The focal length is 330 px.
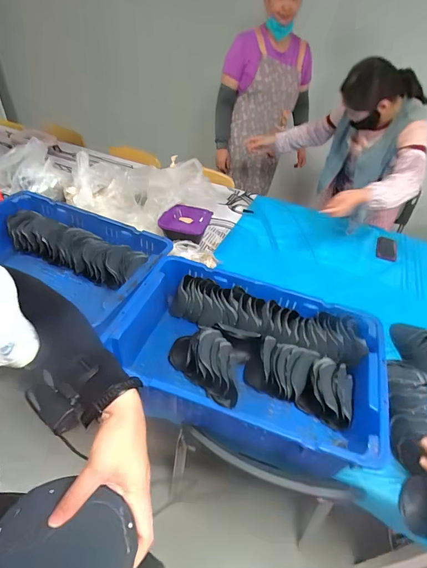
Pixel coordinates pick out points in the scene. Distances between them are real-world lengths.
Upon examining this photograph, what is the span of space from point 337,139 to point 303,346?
1.101m

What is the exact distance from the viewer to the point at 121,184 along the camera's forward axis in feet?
4.567

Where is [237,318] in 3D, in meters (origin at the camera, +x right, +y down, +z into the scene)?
(0.068, 0.098, 0.953)

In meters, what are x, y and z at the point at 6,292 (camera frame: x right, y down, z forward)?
(-0.252, 0.010, 0.402)

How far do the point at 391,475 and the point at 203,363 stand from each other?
0.508 m

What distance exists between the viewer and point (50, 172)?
161.0 cm

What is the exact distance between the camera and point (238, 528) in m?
1.296

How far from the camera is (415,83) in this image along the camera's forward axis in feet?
3.890

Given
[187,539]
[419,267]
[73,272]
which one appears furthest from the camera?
[419,267]

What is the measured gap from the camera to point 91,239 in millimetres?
1177

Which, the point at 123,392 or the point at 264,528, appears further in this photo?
the point at 264,528

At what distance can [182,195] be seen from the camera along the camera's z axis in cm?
134.6

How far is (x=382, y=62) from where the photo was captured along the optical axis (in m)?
1.131

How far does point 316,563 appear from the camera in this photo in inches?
51.02

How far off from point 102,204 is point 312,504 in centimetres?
147.6

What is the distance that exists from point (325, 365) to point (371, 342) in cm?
13.5

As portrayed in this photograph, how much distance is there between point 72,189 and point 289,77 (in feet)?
4.231

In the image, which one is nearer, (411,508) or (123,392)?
(123,392)

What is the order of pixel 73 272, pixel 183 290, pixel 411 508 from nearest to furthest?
pixel 411 508
pixel 183 290
pixel 73 272

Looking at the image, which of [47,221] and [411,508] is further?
[47,221]

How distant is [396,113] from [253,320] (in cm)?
105.3

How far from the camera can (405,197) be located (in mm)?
1125

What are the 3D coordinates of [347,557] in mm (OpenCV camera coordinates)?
(517, 1056, 1277)
